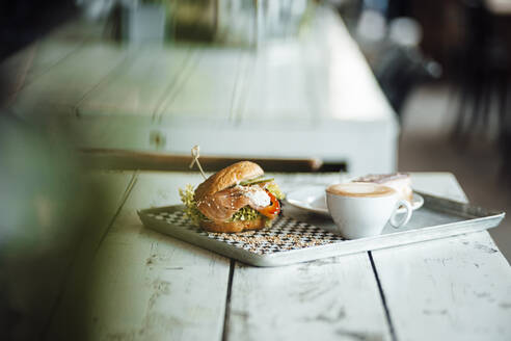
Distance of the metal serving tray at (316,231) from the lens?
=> roughly 1.35 m
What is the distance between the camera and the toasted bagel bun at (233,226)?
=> roughly 1.32 m
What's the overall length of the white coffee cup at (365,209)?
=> roughly 0.11 m
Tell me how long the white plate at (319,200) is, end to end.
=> roughly 0.21 m
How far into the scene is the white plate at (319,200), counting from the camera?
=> roughly 1.49 m
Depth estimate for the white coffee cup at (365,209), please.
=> roughly 1.29 m
